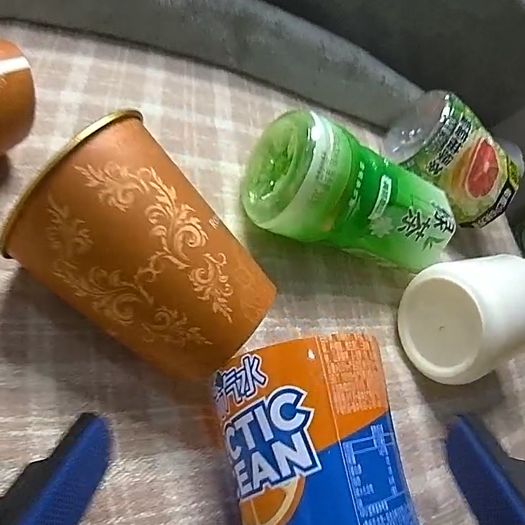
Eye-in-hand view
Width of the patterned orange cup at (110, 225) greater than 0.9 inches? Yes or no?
yes
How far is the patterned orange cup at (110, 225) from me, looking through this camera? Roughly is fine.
approx. 5 inches
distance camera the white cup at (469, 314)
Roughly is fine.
approx. 8 inches
